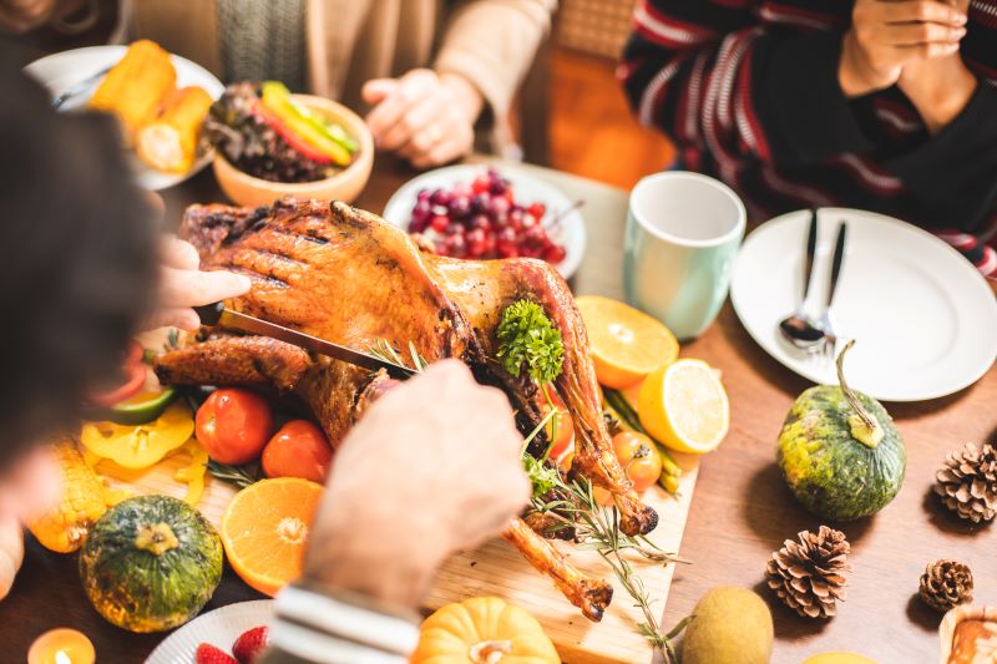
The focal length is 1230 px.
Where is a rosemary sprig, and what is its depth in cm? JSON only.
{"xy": [612, 551], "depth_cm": 81.2}
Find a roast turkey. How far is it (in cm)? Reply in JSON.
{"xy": [395, 310], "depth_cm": 83.9}
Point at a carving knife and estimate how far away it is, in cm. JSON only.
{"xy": [297, 339], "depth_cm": 83.7}
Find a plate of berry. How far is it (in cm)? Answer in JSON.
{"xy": [491, 214], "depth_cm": 99.5}
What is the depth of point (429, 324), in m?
0.824
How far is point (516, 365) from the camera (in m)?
0.826
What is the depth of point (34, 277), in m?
0.509
